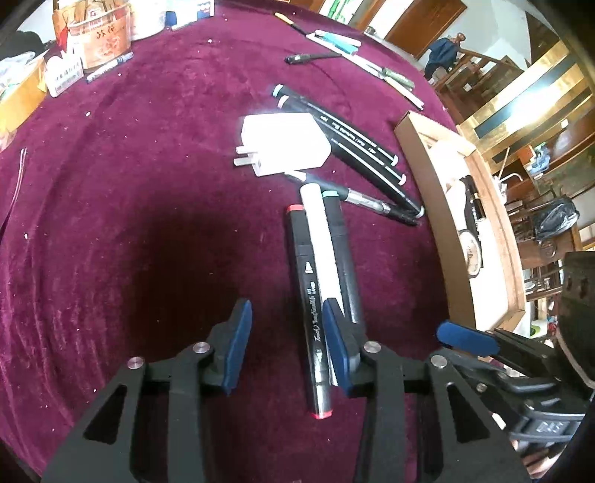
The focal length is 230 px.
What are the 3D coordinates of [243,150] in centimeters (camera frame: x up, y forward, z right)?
(6.3, 14.5, -2.9)

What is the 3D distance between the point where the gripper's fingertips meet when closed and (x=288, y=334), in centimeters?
2.6

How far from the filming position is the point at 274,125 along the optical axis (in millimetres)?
154

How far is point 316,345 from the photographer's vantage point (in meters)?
0.129

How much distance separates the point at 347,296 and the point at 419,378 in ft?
0.279

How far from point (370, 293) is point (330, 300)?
0.074 metres

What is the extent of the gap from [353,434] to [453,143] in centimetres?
40.3

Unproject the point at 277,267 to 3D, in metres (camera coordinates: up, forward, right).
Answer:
(-0.016, 0.151, -0.005)

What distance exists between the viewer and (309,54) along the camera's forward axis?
248 mm

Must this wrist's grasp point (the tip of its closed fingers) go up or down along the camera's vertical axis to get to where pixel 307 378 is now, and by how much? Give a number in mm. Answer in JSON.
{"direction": "down", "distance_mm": 55}

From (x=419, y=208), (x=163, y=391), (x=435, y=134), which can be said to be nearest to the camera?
(x=163, y=391)

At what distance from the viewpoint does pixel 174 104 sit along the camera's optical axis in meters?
0.163

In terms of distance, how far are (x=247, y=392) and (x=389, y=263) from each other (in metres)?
0.150

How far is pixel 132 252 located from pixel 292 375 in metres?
0.131

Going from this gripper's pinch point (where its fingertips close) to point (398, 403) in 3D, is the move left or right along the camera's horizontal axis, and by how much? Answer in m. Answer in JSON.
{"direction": "right", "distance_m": 0.032}

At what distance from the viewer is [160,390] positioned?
62mm

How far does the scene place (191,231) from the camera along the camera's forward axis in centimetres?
14.0

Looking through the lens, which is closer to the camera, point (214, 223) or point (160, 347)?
point (160, 347)

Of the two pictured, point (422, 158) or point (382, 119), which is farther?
point (382, 119)

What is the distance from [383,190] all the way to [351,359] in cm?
17.3

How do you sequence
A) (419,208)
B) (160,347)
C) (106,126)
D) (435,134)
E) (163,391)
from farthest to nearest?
(435,134)
(419,208)
(106,126)
(160,347)
(163,391)

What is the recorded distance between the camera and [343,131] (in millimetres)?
194

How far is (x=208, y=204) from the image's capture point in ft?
0.488

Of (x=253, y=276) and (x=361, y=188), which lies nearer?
(x=253, y=276)

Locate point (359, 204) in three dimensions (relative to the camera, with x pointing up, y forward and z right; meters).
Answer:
(0.033, 0.186, 0.062)

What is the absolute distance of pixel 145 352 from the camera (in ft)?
0.356

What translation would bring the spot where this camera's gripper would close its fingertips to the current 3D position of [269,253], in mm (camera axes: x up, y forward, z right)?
(28, 22, -11)
